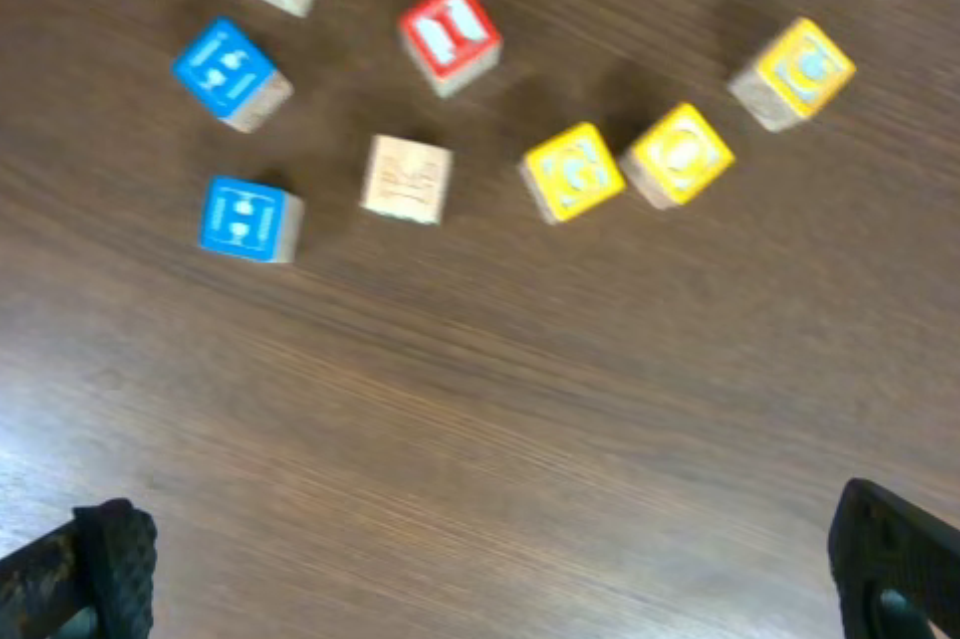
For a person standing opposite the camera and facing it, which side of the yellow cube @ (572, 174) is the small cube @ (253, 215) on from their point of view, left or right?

right

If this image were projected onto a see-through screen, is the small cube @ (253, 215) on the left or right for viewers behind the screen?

right

